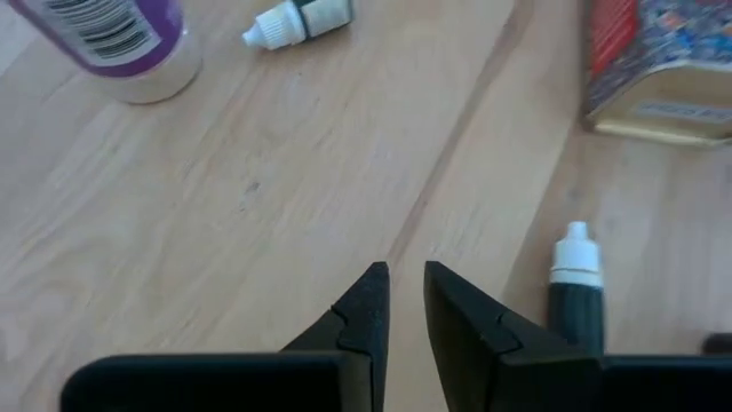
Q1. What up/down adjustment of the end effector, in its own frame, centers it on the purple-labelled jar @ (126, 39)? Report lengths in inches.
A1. Up: 2.7 in

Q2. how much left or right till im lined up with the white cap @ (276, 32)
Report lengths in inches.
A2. Left: 2.0 in

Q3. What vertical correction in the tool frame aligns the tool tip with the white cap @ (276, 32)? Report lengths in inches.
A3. Up: 2.9 in

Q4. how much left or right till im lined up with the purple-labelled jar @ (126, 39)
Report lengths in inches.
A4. Left: 3.7 in

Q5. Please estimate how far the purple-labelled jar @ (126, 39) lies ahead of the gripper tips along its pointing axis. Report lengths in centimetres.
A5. Approx. 4.2 cm

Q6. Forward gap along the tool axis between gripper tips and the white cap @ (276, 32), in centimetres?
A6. Approx. 7.7 cm

